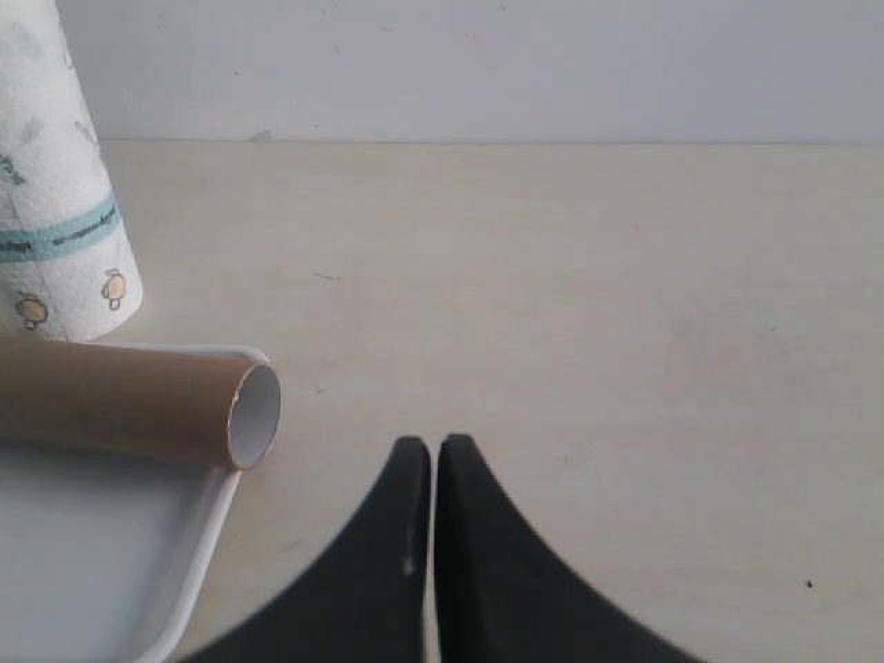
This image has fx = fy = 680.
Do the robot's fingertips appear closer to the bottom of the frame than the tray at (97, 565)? No.
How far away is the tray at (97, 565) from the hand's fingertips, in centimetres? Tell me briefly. The tray at (97, 565) lies roughly 24 cm from the fingertips.
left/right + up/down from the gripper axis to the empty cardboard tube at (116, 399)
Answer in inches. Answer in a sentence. It's 6 in left and 3 in down in the gripper's frame.
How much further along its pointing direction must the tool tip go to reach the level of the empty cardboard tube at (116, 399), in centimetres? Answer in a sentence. Along the tool axis, the empty cardboard tube at (116, 399) sits beyond the tool tip by 17 cm.
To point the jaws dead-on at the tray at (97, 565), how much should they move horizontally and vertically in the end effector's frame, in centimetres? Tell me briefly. Move 15 cm left and 14 cm down.
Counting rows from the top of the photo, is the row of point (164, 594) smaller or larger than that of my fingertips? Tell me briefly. The row number is larger for point (164, 594).
